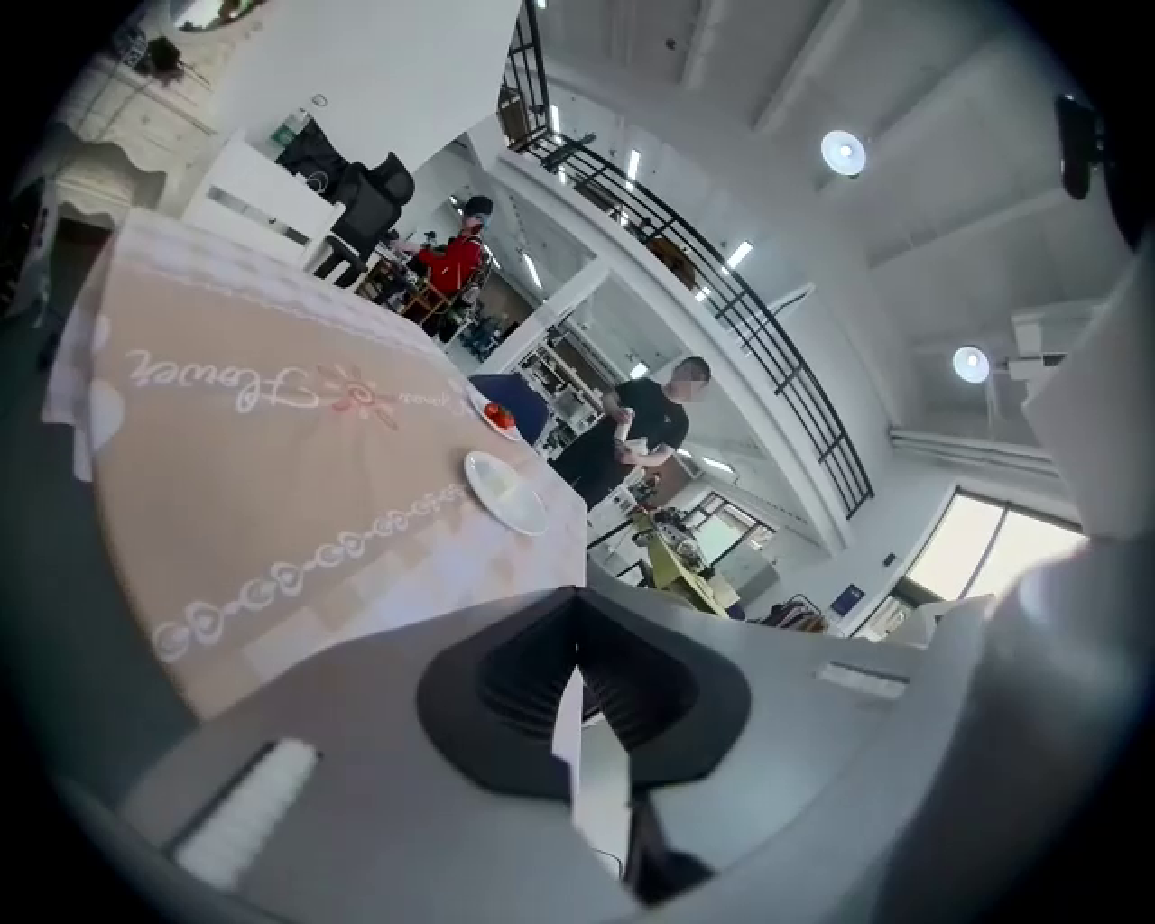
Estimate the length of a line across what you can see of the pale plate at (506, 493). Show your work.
True size ≈ 14.9 cm
Opposite edges: (467, 454), (543, 531)
Size in the image = √((543 − 467)² + (531 − 454)²) = 108 px
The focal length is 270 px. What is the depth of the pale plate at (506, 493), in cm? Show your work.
Depth = focal length × true size ÷ size in the image = 270 × 14.9 ÷ 108 = 37.2 cm
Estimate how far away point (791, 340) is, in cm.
284.8
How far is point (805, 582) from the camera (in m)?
3.178
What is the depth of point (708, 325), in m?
2.722
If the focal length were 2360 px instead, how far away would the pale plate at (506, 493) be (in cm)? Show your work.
Depth = focal length × true size ÷ size in the image = 2360 × 14.9 ÷ 108 = 325.6 cm
